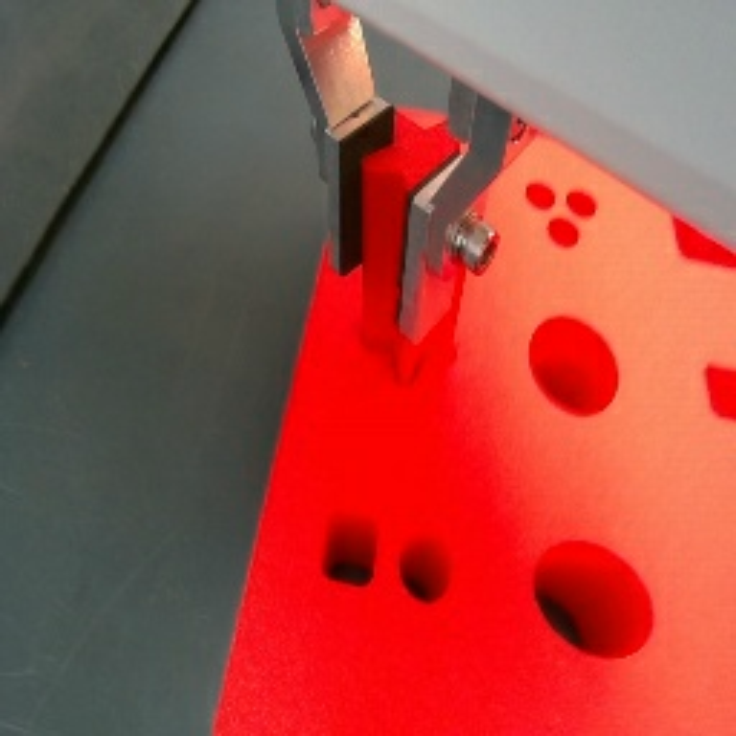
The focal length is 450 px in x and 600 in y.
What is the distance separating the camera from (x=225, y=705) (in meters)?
0.125

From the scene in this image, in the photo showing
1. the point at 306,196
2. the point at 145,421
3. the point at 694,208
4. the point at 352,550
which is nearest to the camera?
the point at 694,208

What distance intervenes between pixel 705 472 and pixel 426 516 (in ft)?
0.344

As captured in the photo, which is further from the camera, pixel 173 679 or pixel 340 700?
pixel 173 679

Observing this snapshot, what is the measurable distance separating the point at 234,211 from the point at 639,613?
258mm

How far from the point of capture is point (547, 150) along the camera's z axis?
0.238 metres

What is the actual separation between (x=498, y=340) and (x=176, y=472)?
0.152 meters

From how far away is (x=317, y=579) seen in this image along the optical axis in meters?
0.144

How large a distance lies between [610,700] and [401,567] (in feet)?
0.223

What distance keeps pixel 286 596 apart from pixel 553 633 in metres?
0.084

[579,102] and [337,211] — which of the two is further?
[337,211]

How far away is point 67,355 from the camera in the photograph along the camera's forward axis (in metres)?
0.236

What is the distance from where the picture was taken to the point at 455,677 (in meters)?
0.133

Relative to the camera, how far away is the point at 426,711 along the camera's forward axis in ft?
0.420

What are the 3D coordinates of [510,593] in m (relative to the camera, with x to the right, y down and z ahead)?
(0.049, 0.054, 0.144)

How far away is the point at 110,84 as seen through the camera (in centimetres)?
31.1

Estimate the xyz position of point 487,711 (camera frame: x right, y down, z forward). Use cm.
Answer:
(3.7, 7.3, 12.8)

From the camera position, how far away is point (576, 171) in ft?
0.762

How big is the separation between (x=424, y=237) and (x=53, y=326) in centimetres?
22.2

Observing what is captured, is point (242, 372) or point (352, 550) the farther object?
point (242, 372)

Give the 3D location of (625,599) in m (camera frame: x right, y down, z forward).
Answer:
(0.091, 0.059, 0.153)

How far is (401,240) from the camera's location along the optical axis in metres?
0.138

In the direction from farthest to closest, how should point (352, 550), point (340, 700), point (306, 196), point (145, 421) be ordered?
1. point (306, 196)
2. point (145, 421)
3. point (352, 550)
4. point (340, 700)
